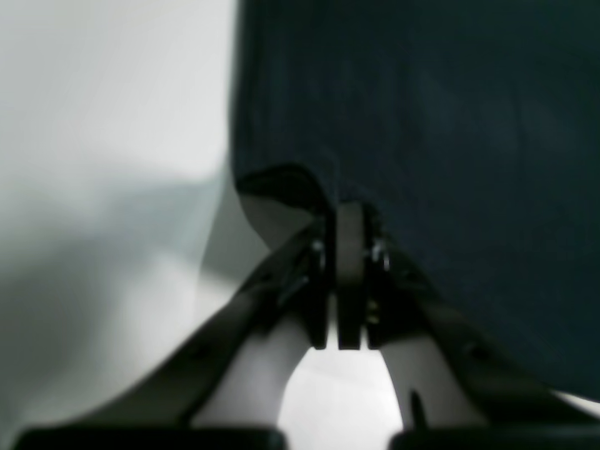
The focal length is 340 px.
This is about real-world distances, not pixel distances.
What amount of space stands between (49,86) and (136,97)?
0.138 ft

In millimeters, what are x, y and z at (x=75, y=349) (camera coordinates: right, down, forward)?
(-102, 57, 168)

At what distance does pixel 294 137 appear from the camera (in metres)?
0.21

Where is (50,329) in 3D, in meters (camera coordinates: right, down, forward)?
(-0.113, 0.048, 0.169)

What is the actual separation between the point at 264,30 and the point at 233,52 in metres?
0.03

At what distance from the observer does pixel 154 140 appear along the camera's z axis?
0.20 meters

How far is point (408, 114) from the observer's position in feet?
0.72

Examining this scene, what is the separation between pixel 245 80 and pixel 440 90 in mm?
133

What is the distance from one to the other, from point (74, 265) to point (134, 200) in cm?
4.2

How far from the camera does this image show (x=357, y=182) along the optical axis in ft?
0.68

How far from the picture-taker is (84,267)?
0.584ft

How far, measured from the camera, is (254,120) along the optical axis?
21.6cm

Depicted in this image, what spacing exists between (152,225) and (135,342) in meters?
0.06

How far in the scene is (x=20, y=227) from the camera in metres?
0.18

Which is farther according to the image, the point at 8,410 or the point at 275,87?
the point at 275,87

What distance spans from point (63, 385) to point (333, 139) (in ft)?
0.60

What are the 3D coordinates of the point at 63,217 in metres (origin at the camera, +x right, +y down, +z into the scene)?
(-0.116, -0.003, 0.182)

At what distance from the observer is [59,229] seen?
181 mm

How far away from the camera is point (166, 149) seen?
0.659 feet
